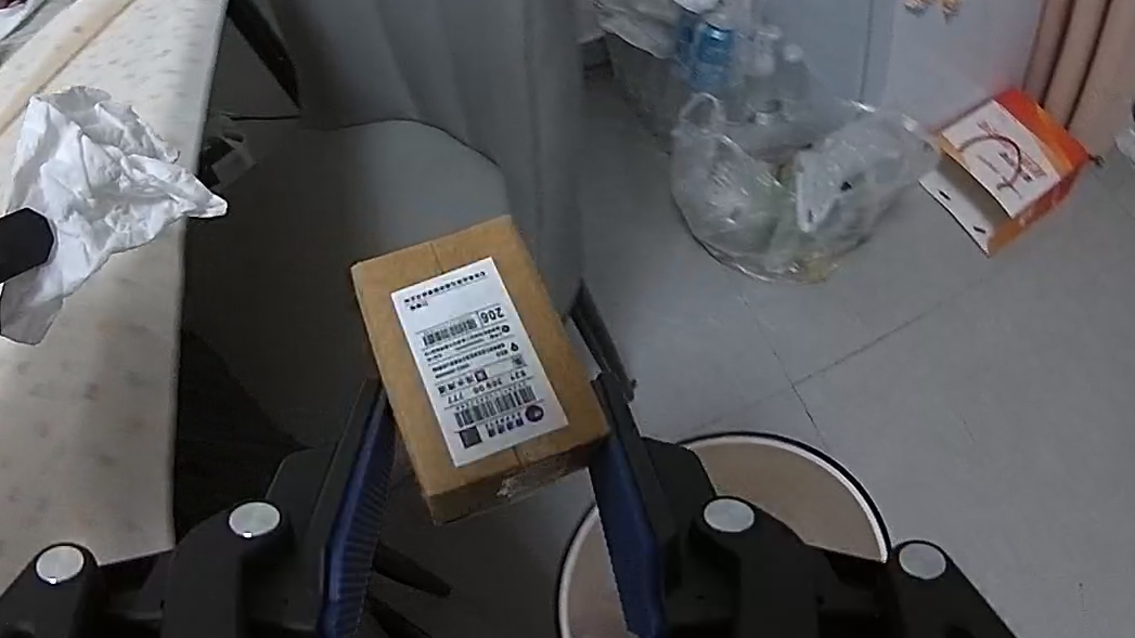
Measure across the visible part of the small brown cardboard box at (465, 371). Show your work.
Real span ≈ 3.1 cm
Edge pixels: (390, 397), (567, 337)
Span in the image = √((567 - 390)² + (397 - 337)²) = 187 px
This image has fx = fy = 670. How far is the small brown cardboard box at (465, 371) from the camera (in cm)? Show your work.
Distance = focal length × real span / span in the image = 670 × 3.1 / 187 = 11.1 cm
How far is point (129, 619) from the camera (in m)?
0.06
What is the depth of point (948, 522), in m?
0.66
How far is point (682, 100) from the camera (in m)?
1.01
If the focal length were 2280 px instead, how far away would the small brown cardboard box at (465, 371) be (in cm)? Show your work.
Distance = focal length × real span / span in the image = 2280 × 3.1 / 187 = 37.8 cm
